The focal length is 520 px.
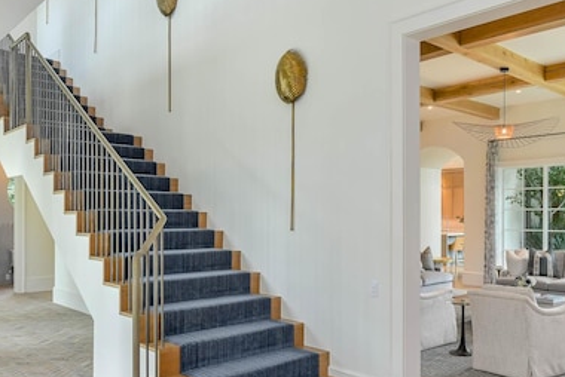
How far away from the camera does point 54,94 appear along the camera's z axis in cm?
670

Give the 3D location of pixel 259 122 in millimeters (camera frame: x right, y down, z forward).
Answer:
(-196, -606, 4949)

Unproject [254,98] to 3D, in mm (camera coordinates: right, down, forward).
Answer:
(-239, -833, 5013)

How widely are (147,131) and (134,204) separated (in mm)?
2494

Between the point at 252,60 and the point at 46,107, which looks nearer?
the point at 252,60

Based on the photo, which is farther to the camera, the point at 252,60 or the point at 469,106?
the point at 469,106

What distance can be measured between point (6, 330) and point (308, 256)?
14.9 ft

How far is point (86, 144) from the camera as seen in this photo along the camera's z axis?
539 centimetres

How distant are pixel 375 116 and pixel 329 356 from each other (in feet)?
6.32

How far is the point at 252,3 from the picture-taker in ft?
16.9

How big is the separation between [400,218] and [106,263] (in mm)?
2352

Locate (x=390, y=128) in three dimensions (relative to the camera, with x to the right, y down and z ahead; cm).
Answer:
(77, -43, 368)

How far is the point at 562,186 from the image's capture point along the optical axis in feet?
30.6

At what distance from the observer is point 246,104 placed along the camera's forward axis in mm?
5133

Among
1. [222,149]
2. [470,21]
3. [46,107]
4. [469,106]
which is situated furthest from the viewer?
[469,106]

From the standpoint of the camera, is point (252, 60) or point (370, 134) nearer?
point (370, 134)

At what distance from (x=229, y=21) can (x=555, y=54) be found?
14.6 feet

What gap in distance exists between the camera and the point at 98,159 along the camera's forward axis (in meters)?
5.21

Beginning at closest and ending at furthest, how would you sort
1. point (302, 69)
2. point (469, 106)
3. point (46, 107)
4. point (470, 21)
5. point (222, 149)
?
point (470, 21) < point (302, 69) < point (222, 149) < point (46, 107) < point (469, 106)

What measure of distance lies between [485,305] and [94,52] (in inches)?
265

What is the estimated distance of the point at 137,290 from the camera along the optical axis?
11.2ft

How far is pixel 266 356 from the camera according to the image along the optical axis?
4.00 meters

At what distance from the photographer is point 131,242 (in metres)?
4.72
